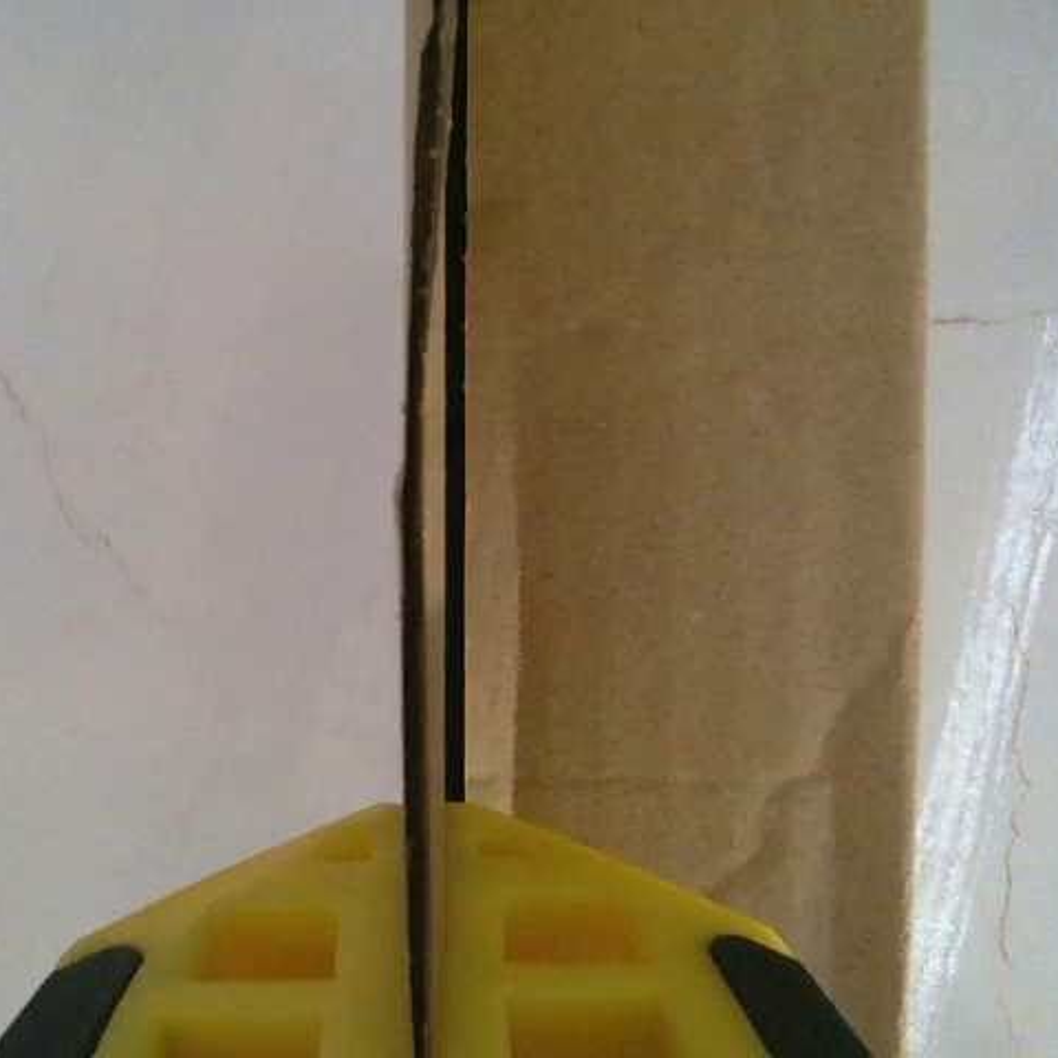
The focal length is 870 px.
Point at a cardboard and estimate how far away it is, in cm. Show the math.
Location: (693, 395)
Opposite edges: (470, 526), (918, 526)
Apparent size = 918 - 470 = 448 px
Actual size: about 12.1 cm
Distance from the camera = focal length * actual size / apparent size = 870 * 12.1 / 448 = 23.5 cm
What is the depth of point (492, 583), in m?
0.25
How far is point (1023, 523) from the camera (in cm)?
22.9
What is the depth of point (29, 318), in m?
0.29
